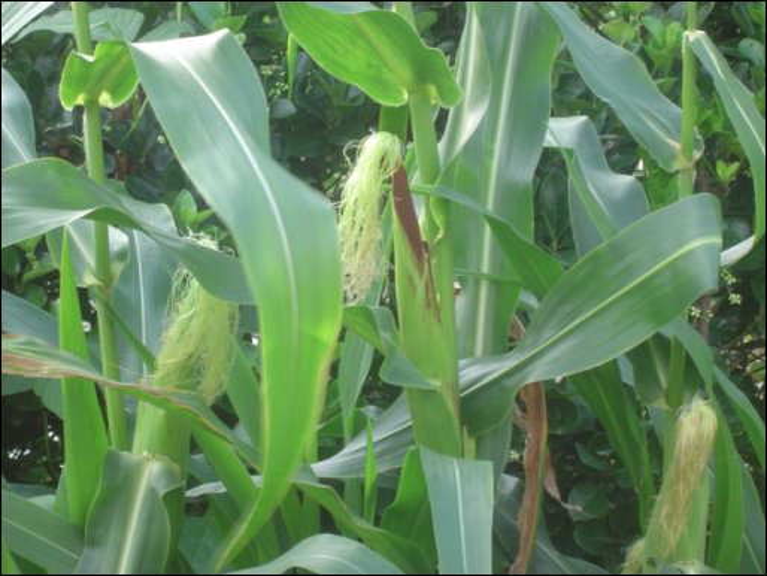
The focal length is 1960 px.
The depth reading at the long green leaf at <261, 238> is 1.2 m.
